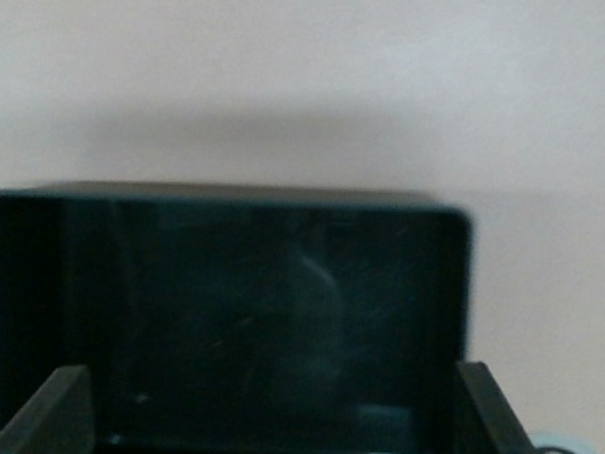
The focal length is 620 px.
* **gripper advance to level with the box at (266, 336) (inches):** 11.9
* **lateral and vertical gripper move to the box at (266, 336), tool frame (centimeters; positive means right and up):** [-2.3, -12.2]
